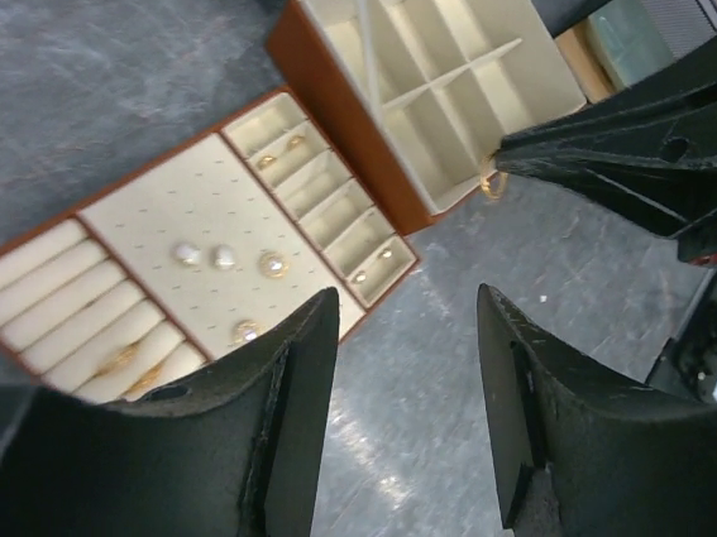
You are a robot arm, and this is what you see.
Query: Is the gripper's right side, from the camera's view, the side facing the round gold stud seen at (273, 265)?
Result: no
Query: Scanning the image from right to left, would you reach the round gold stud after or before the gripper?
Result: after
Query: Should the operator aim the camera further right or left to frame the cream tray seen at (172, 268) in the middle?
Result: left
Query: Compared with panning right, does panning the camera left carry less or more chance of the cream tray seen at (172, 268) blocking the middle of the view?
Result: more
